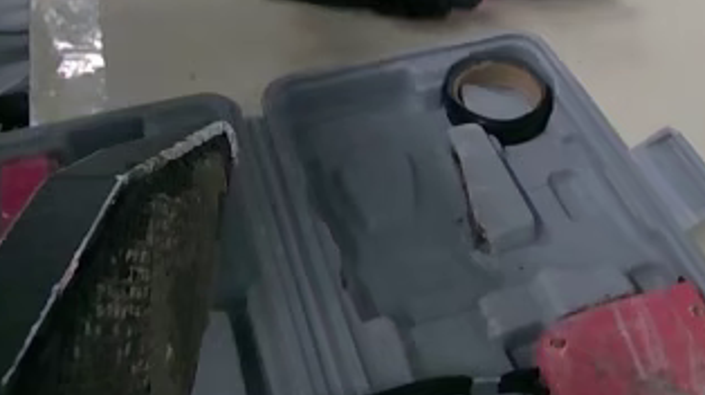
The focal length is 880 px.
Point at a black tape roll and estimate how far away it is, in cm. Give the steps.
Location: (499, 72)
Opposite edges: (447, 74), (548, 118)
Apparent size = √((548 − 447)² + (118 − 74)²) = 110 px
True size ≈ 4.5 cm
Distance = focal length × true size ÷ apparent size = 880 × 4.5 ÷ 110 = 36.0 cm
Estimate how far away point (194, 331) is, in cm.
8.7
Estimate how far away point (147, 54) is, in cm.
37.5
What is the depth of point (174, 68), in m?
0.369
